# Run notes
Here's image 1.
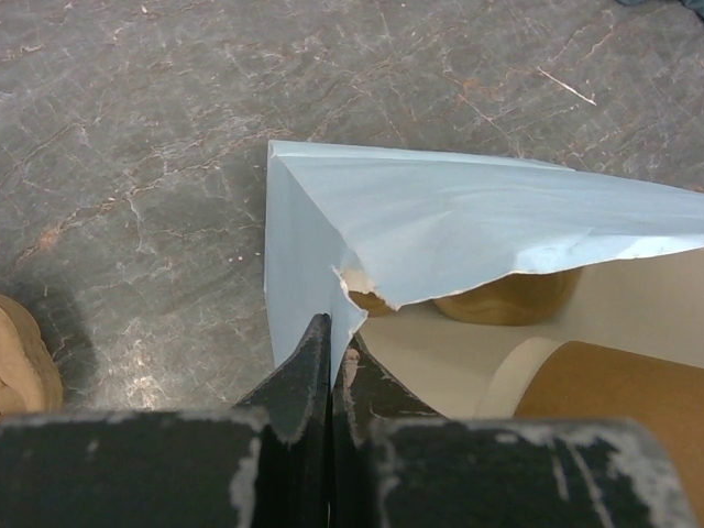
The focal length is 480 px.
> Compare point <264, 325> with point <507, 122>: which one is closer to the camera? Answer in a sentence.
That would be point <264, 325>.
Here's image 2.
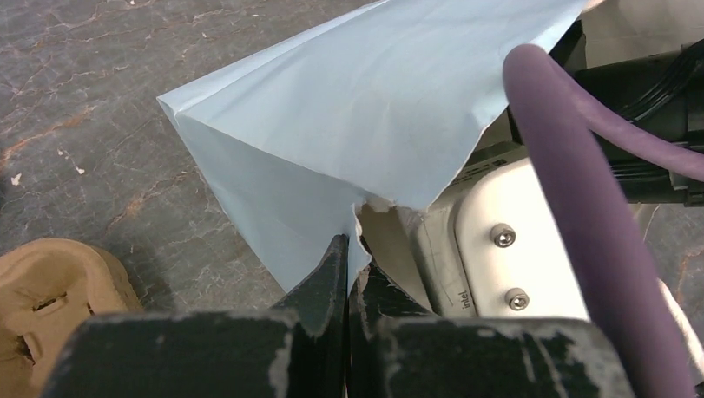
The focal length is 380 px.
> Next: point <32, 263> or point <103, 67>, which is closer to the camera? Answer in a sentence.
It's point <32, 263>.
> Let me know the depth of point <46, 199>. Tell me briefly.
About 12.4in.
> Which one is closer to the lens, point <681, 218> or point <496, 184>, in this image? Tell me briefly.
Point <496, 184>, it seems.
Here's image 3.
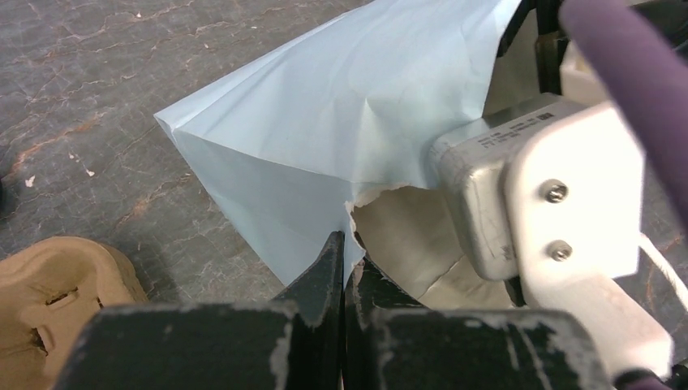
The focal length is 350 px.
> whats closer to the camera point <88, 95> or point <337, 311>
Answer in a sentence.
Point <337, 311> is closer.
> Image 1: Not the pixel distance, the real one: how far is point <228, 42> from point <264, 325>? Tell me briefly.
Around 8.9in.
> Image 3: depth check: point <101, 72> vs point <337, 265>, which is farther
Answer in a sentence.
My answer is point <101, 72>.
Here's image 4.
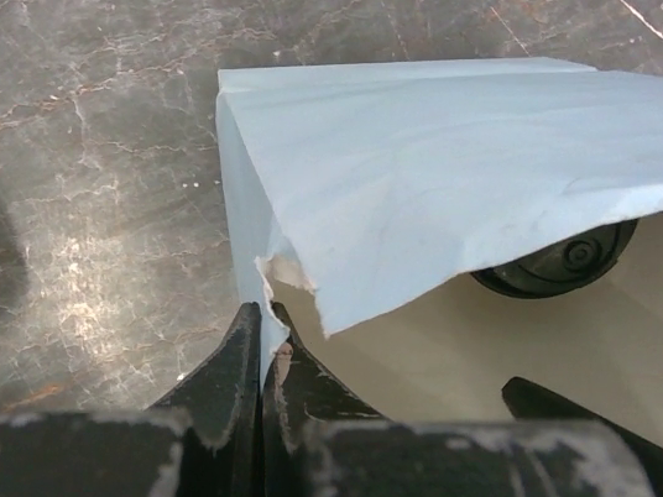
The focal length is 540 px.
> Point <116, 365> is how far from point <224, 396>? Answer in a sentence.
My estimate is 11.8in.
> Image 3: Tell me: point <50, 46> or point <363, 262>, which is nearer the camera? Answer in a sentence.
That's point <363, 262>.
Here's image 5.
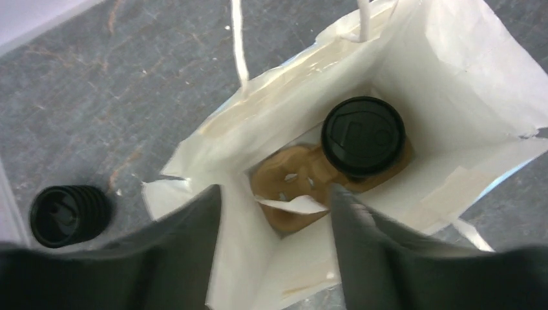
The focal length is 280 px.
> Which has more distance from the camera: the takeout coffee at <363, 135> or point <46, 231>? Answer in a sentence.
Point <46, 231> is deeper.
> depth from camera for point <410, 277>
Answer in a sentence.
The depth is 2.2in.
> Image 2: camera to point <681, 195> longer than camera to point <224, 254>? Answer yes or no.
no
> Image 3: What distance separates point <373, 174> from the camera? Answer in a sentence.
The camera is 4.9in from point <373, 174>.
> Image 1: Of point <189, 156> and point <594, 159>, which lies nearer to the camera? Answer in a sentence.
It's point <189, 156>.
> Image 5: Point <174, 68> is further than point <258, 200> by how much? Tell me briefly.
By about 3.1in.
